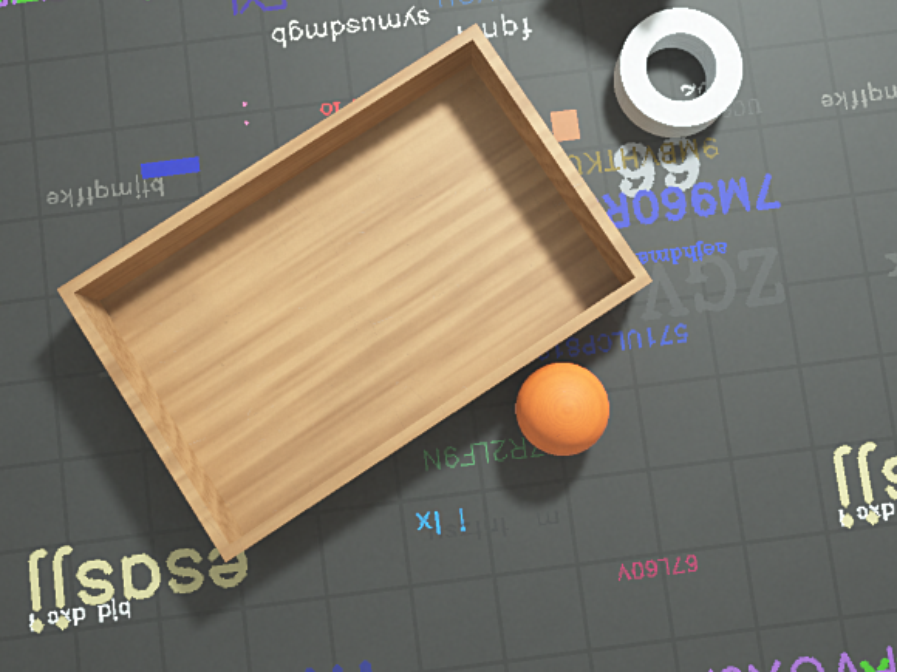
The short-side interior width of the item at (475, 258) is 0.124 m.
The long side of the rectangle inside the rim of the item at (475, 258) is 0.201 m.
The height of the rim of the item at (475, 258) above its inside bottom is 0.031 m.
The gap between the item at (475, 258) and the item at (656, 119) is 0.042 m.
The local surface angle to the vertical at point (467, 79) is 89 degrees.
